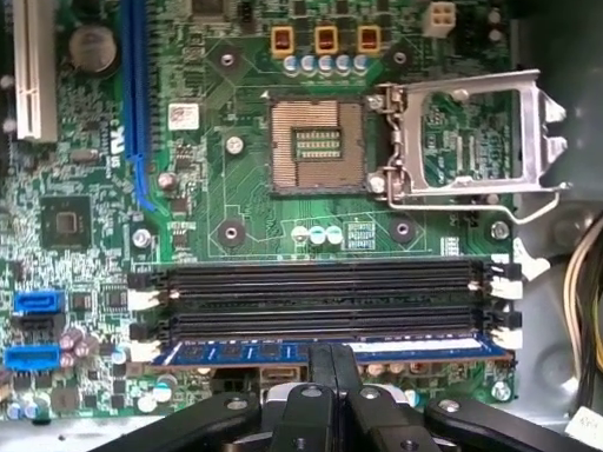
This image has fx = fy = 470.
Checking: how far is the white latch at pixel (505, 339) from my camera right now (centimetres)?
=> 19.0 centimetres
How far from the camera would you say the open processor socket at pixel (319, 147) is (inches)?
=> 8.0 inches
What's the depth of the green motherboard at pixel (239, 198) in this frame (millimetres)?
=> 203 millimetres
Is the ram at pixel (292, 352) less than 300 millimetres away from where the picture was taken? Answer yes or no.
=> yes
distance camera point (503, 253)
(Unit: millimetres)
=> 207 millimetres
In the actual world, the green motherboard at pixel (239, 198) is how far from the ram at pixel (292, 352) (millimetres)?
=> 69 millimetres
